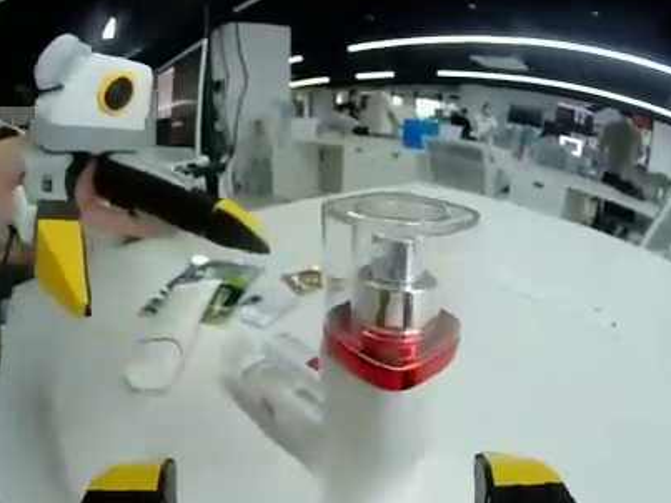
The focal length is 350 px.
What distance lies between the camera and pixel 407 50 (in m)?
4.95

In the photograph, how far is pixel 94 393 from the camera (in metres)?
0.23

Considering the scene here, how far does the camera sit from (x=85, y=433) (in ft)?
0.62

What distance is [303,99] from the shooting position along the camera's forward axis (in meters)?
5.18

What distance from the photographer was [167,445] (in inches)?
7.62

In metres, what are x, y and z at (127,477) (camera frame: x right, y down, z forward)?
(-0.061, 0.063, 0.074)

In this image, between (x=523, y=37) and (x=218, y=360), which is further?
(x=523, y=37)

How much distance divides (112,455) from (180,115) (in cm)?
69.7

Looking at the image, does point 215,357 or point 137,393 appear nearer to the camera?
point 137,393

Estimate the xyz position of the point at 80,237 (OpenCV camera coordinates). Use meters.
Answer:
(-0.118, -0.011, 0.134)

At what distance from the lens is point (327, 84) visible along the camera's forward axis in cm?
514.3

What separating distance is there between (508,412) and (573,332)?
0.580 ft

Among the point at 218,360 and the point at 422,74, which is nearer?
the point at 218,360

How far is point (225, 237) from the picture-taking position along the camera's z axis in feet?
0.76

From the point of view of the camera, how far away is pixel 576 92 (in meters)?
4.11

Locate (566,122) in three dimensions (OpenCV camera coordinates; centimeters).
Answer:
(317.4, -192.6, 391.7)

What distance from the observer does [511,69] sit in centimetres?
476.2

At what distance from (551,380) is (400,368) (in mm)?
253

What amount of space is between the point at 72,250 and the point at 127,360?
20.1cm

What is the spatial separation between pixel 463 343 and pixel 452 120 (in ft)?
18.92

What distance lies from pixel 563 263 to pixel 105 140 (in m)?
0.65

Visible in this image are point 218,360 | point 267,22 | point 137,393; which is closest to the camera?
point 137,393

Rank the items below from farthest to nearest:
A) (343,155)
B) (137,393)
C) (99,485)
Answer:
(343,155), (137,393), (99,485)
